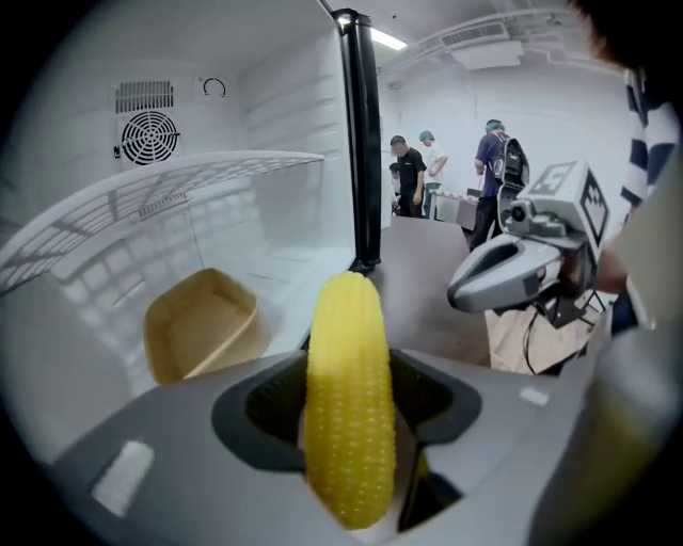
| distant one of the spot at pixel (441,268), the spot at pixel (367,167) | the spot at pixel (441,268) |
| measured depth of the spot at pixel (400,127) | 2662mm |
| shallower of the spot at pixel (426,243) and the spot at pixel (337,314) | the spot at pixel (337,314) |
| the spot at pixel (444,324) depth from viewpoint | 222mm |
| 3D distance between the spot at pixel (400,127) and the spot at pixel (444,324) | 4142mm |
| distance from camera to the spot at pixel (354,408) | 75mm |
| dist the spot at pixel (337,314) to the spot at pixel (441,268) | 336mm |
